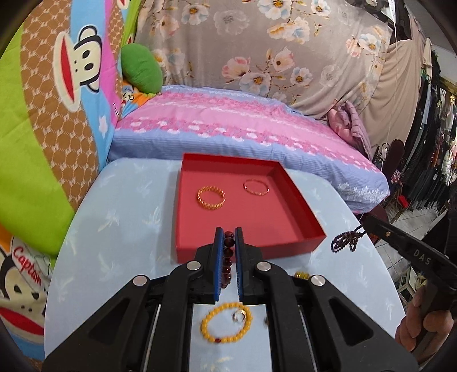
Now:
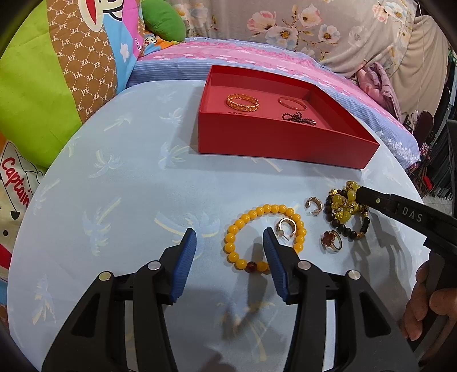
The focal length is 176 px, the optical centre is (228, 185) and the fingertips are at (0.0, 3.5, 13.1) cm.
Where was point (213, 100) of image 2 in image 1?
[185, 196]
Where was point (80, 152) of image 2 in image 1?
[84, 252]
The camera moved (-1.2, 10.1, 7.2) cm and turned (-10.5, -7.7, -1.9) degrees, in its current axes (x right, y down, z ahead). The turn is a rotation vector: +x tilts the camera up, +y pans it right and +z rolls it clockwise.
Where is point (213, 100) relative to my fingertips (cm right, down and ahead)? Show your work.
Match in image 1: (185, 196)
Lens distortion: too large to triangulate
Depth ≈ 27.7 cm
Right of the camera ≈ -2.7 cm
Down from the camera ≈ -14.7 cm
From the fingertips = (right, down, depth) - fingertips = (-2.7, -14.7, 27.7) - (0.0, 3.5, 13.1) = (-2.7, -18.2, 14.6) cm
If I closed now, would that point be between the fingertips? no
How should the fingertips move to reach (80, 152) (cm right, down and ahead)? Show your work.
Match in image 1: (84, 252)
Lens distortion: too large to triangulate
Depth ≈ 16.4 cm
Right of the camera ≈ -19.0 cm
Down from the camera ≈ -4.3 cm
From the fingertips = (right, down, depth) - fingertips = (-19.0, -4.3, 16.4) - (0.0, 3.5, 13.1) = (-19.0, -7.8, 3.3) cm
If I closed now, would that point be between the fingertips? no
